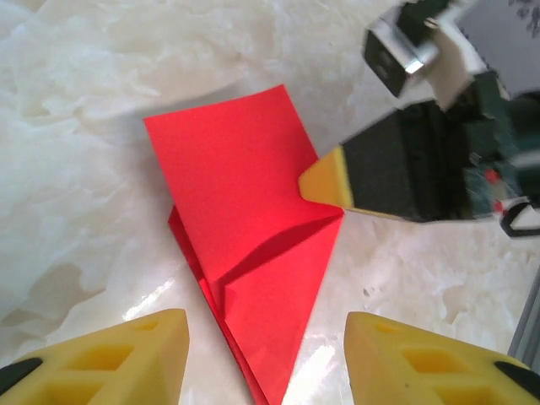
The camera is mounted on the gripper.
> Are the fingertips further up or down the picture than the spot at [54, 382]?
Up.
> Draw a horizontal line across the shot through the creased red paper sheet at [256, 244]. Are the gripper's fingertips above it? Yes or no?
No.
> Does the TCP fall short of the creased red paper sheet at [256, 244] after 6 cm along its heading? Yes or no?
Yes.
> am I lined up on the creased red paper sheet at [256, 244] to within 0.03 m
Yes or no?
No.
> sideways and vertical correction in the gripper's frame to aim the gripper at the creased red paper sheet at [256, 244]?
0.7 cm left / 4.6 cm down.
